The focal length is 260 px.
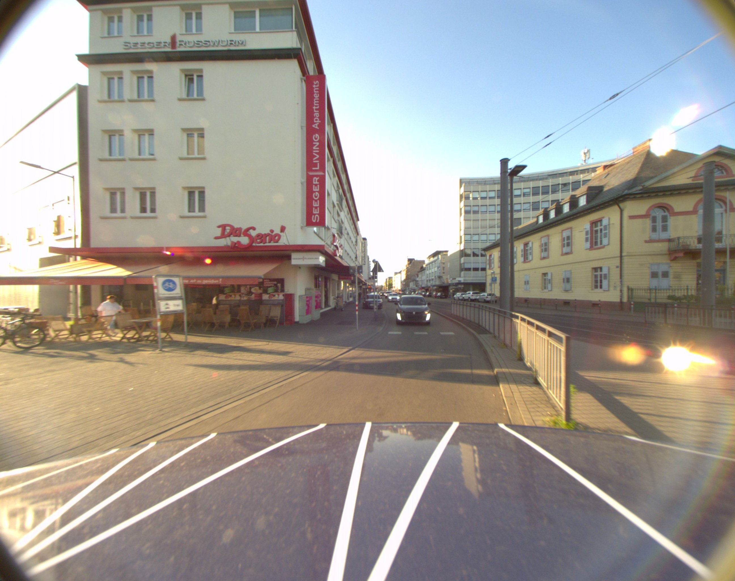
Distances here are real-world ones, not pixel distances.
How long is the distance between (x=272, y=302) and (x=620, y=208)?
86.5 feet

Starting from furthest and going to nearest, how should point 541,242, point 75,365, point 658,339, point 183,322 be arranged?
point 541,242 > point 183,322 > point 658,339 > point 75,365

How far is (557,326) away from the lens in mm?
11754

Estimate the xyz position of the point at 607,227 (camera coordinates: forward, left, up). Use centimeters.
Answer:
(2138, -1978, 542)

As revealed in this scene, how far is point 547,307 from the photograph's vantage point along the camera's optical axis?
25426 millimetres

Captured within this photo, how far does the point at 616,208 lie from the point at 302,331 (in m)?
26.1

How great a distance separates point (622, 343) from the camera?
7.99 meters

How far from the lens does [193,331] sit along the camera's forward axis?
10916mm

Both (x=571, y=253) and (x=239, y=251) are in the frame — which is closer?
(x=239, y=251)

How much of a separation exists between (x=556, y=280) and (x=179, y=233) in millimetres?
33058

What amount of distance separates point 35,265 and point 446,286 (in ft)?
251

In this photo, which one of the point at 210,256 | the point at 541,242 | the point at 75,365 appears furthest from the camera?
the point at 541,242

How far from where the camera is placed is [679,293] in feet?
62.1

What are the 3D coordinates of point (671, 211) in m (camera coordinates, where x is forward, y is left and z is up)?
(18.97, -22.25, 5.98)

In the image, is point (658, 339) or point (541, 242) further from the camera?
point (541, 242)

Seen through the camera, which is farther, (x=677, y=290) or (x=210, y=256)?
(x=677, y=290)

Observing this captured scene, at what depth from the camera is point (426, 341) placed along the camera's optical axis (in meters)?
9.27

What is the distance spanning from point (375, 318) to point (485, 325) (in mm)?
8624

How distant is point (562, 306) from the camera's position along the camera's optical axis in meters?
25.7

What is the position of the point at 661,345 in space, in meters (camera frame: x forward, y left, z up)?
(7.60, -8.63, -1.54)

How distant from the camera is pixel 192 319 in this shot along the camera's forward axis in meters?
11.5

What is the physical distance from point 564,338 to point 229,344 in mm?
11328

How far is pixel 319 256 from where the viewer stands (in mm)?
11056
